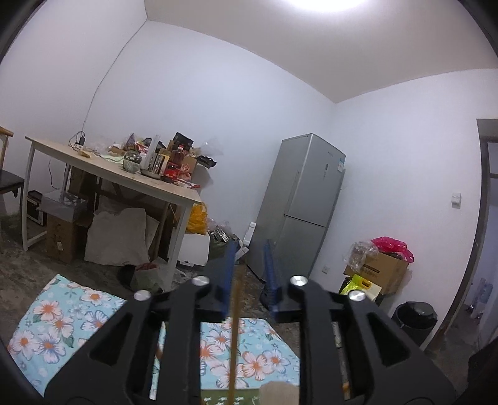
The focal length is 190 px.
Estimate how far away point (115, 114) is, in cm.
169.6
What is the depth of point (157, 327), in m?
0.060
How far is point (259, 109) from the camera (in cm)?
229.0
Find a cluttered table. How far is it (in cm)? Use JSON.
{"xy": [103, 168], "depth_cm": 70.8}
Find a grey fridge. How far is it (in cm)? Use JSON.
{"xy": [299, 202], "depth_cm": 187.6}
